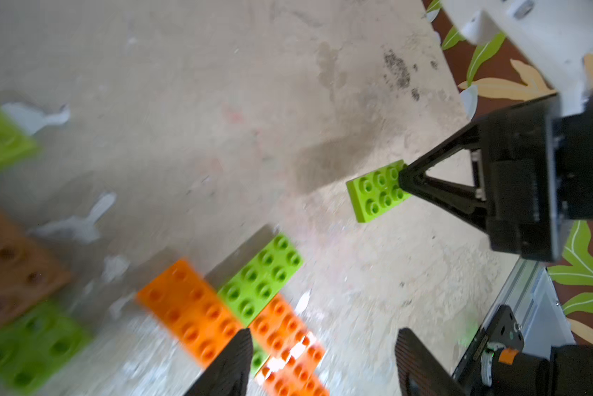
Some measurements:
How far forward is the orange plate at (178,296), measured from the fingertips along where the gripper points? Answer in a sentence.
Projected onto the approach axis, the distance from the fingertips to the orange plate at (178,296) comes to 1.9 in.
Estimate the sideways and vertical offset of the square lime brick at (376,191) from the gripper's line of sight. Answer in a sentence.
The planar move that aligns the end effector with the square lime brick at (376,191) is 1.5 in right and 0.6 in up.
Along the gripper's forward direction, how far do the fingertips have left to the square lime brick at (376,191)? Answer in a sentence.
In the gripper's forward direction, the gap from the tips to the square lime brick at (376,191) measures 4.2 in.
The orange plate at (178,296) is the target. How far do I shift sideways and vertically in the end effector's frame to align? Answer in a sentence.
The alignment correction needed for the orange plate at (178,296) in the gripper frame is 3.7 in left and 1.1 in down.
